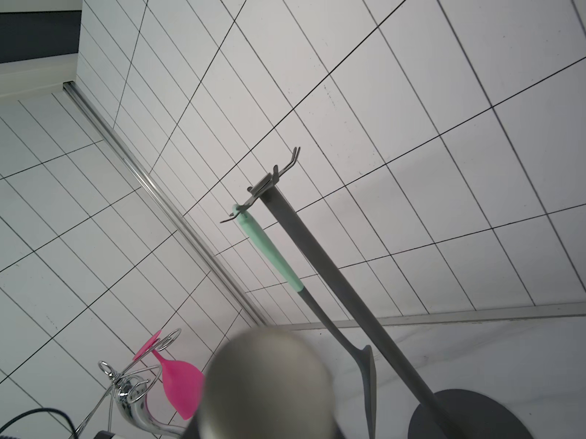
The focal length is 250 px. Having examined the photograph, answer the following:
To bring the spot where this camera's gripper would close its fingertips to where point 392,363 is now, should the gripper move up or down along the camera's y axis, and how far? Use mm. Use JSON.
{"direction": "down", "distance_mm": 100}

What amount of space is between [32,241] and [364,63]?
0.756 meters

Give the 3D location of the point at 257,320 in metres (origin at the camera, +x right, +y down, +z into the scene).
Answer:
(-0.128, 0.324, 0.838)

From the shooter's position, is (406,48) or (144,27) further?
(144,27)

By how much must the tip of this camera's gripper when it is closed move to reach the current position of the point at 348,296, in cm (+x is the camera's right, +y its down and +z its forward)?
(6.7, 2.5, 17.3)

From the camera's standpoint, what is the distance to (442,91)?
1.122 ft

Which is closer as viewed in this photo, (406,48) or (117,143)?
(406,48)

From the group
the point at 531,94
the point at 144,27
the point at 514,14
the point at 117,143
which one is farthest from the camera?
the point at 117,143

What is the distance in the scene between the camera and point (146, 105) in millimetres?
575

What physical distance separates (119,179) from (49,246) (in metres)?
0.242

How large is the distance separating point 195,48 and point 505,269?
0.643 m

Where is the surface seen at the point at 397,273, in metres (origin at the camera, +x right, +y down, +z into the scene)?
(0.205, 0.102, 0.524)

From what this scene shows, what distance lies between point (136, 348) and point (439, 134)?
759mm

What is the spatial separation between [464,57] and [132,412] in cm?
69.1

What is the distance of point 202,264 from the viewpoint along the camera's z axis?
0.776 metres

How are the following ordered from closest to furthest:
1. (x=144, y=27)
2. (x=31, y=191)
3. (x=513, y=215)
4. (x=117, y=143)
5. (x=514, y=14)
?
(x=514, y=14)
(x=513, y=215)
(x=144, y=27)
(x=31, y=191)
(x=117, y=143)

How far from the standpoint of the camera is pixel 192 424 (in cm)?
5.8

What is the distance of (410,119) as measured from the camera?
0.374 meters

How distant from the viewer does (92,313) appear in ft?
1.752

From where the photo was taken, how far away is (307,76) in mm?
397

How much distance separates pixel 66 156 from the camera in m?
0.594

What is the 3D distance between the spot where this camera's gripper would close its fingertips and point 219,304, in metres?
0.750

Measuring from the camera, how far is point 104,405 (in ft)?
1.631

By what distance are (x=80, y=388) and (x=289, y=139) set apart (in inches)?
26.19

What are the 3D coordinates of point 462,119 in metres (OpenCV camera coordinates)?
(0.218, -0.122, 0.350)

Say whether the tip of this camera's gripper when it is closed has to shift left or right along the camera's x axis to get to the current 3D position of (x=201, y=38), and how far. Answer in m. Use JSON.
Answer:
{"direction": "left", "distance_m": 0.159}

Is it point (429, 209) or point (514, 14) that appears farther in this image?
point (429, 209)
